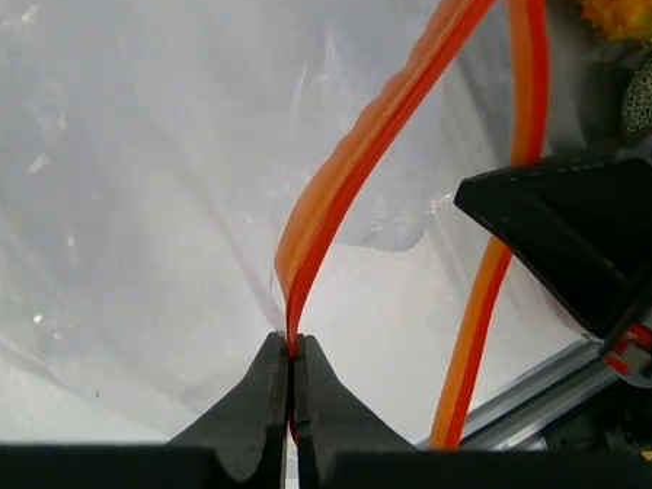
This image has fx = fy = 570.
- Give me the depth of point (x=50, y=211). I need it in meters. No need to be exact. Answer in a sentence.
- The camera sees point (x=50, y=211) at a depth of 0.34 m.
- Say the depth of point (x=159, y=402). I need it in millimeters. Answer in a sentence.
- The range from the camera to point (x=159, y=402) is 367 mm.
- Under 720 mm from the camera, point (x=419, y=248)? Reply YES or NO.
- YES
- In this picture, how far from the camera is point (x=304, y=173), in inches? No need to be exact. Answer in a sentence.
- The camera sees point (x=304, y=173) at a depth of 15 in.
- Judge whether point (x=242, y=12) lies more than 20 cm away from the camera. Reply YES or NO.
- YES
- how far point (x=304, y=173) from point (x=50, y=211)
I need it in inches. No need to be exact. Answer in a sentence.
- Point (x=304, y=173) and point (x=50, y=211) sit about 6 in from each other.
